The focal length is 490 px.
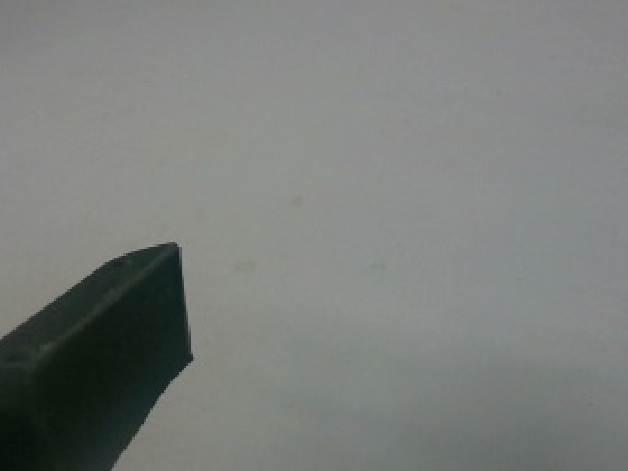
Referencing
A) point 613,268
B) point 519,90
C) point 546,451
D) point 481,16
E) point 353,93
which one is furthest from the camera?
point 481,16

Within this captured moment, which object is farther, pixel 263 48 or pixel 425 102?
pixel 263 48

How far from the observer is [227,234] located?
23.6cm

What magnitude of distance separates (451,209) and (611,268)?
7.1cm

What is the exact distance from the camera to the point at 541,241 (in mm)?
196

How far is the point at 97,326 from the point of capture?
0.069m

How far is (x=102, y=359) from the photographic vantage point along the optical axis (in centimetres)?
7.0

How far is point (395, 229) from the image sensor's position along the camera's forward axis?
0.217 m

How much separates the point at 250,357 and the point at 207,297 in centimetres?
3.8

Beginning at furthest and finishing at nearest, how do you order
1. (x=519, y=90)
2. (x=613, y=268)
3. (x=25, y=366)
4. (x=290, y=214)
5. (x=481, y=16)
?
1. (x=481, y=16)
2. (x=519, y=90)
3. (x=290, y=214)
4. (x=613, y=268)
5. (x=25, y=366)

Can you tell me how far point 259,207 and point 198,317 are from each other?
0.064 meters

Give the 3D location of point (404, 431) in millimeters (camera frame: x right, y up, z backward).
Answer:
(30, -64, -157)

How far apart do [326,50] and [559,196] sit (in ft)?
0.672

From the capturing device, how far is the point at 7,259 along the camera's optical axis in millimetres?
253

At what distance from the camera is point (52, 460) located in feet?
0.205

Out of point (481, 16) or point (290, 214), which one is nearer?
point (290, 214)

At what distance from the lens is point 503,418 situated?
152 mm

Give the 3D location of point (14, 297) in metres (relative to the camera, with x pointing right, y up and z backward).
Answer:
(-0.132, -0.027, -0.234)

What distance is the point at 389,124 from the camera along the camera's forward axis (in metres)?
0.271

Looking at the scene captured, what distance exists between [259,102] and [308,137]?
0.057 m

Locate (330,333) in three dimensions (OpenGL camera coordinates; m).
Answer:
(0.007, -0.037, -0.187)

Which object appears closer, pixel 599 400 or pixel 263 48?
pixel 599 400

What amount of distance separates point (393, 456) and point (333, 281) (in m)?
0.074
